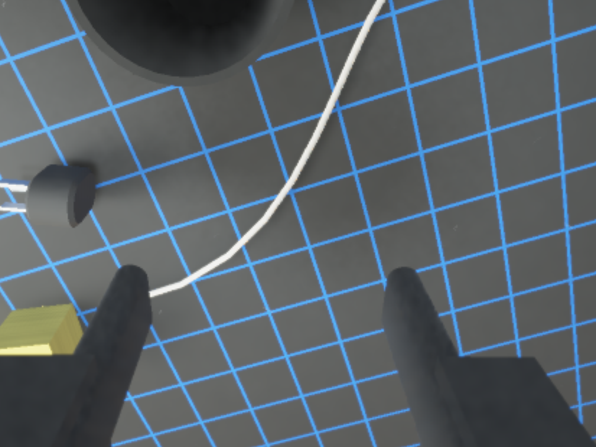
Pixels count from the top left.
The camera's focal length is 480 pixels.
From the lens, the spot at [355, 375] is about 0.33 m away.
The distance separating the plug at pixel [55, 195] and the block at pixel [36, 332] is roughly 0.09 m.
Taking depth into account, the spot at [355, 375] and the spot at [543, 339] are 0.12 m apart.
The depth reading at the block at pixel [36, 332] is 0.27 m.
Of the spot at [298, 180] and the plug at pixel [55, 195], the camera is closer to the plug at pixel [55, 195].
